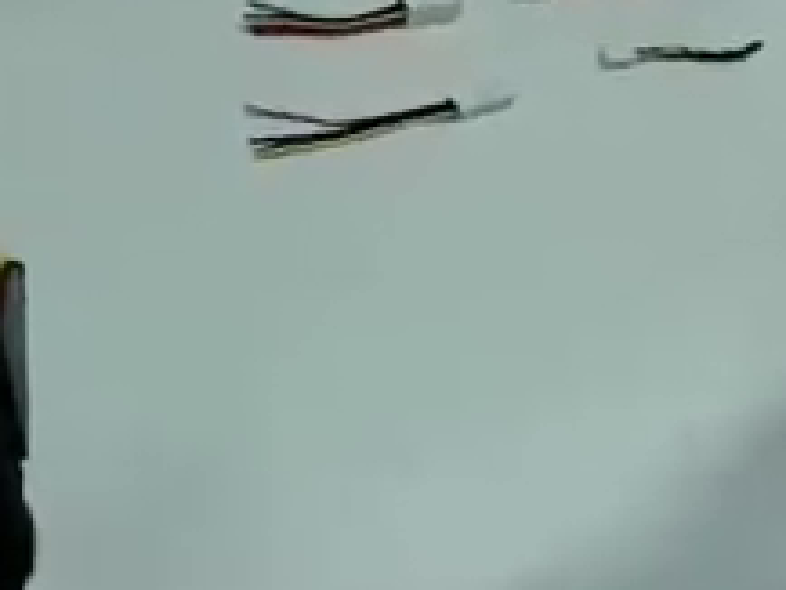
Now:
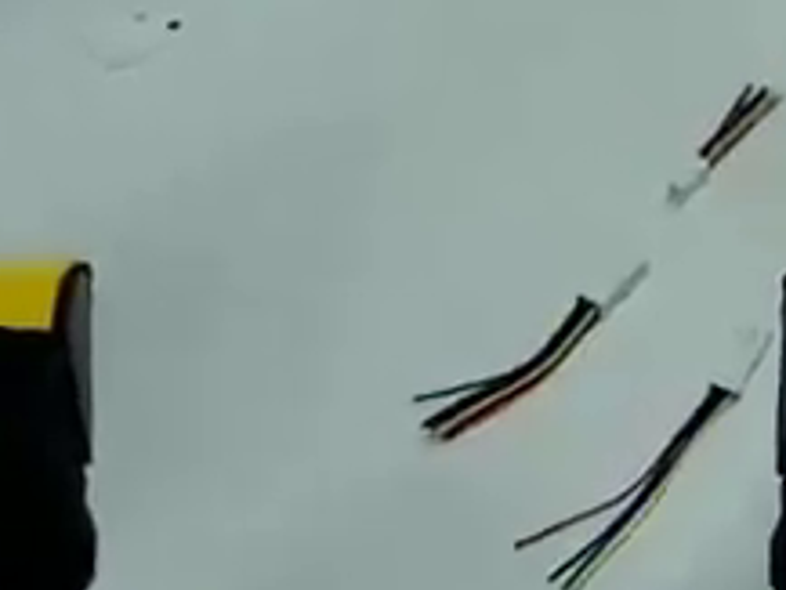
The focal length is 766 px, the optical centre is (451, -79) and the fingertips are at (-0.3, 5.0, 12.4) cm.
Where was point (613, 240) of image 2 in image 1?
out of view
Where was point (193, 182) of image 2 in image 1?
out of view
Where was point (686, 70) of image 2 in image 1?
out of view
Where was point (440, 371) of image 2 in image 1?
out of view
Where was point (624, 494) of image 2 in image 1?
[337, 122]
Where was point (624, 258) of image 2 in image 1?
out of view
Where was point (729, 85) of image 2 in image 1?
out of view
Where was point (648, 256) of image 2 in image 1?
[464, 2]
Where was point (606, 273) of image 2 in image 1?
out of view
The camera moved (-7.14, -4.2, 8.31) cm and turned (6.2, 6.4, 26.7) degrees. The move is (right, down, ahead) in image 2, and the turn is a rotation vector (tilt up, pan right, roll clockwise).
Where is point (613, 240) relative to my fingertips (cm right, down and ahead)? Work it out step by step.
In image 1: out of view, so can't triangulate
Estimated depth ≈ 25.3 cm
Right of the camera ≈ 5.8 cm
Down from the camera ≈ 11.4 cm
Offset = (right, down, depth) - fingertips = (5.8, 11.4, 25.3) - (-0.3, 5.0, 12.4) = (6.1, 6.4, 12.9) cm
Between the fingers? no
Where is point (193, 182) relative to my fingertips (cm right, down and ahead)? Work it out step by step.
In image 1: out of view, so can't triangulate
Estimated depth ≈ 31.5 cm
Right of the camera ≈ -11.6 cm
Down from the camera ≈ 11.7 cm
Offset = (right, down, depth) - fingertips = (-11.6, 11.7, 31.5) - (-0.3, 5.0, 12.4) = (-11.3, 6.7, 19.1) cm
Between the fingers? no
